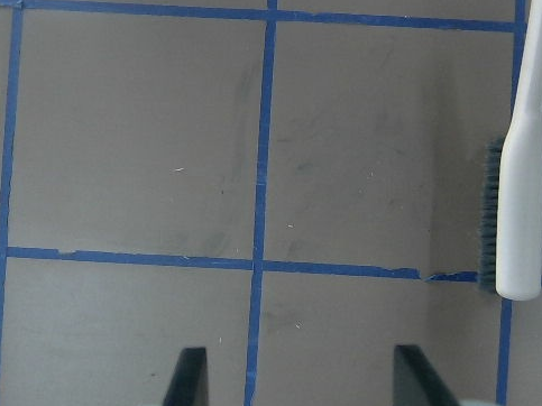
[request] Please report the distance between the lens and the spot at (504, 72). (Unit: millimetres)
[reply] 493 millimeters.
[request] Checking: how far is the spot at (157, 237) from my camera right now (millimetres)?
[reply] 496 millimeters.
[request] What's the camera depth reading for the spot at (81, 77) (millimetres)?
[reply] 490 millimeters.
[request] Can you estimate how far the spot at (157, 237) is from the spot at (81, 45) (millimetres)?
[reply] 197 millimeters.
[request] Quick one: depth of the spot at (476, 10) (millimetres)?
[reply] 491 millimeters.
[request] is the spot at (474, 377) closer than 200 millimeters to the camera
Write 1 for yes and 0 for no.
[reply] 0
